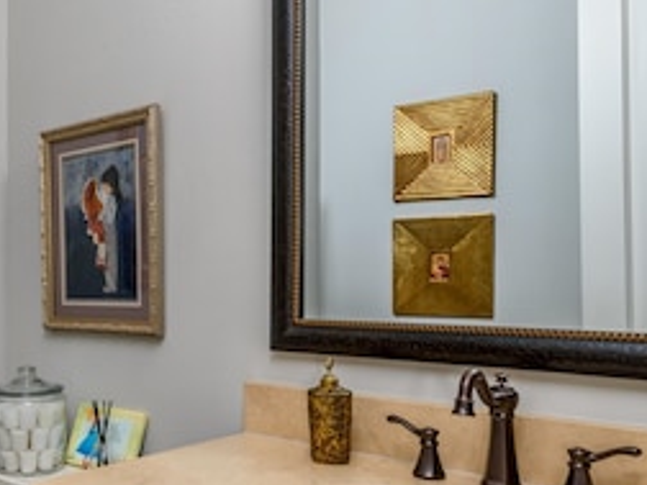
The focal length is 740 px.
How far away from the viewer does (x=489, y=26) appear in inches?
50.3

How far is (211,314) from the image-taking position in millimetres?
1539

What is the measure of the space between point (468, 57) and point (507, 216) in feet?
0.87

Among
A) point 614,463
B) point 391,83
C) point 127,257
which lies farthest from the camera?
point 127,257

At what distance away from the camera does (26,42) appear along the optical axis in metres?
1.88

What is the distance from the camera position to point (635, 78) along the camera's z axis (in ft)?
3.84

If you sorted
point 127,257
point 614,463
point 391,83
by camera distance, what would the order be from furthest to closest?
1. point 127,257
2. point 391,83
3. point 614,463

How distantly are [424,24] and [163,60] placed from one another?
588 mm

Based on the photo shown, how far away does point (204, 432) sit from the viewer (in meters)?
1.53

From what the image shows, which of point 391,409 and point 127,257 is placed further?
point 127,257

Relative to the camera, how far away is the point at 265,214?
1.47 meters

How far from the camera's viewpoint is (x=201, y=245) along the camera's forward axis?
5.10 ft

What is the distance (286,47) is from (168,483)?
2.71ft

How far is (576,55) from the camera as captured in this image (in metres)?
1.21

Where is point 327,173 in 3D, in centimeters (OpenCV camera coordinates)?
(0, -13, 140)

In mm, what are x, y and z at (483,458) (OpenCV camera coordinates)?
(233, 334, 1228)

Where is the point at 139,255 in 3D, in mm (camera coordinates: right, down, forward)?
(-416, 29, 1617)

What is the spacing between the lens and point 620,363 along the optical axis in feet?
3.77

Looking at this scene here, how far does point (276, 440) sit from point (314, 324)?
233 millimetres

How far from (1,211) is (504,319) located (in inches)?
52.7

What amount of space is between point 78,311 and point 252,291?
20.4 inches

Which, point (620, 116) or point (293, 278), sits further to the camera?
point (293, 278)
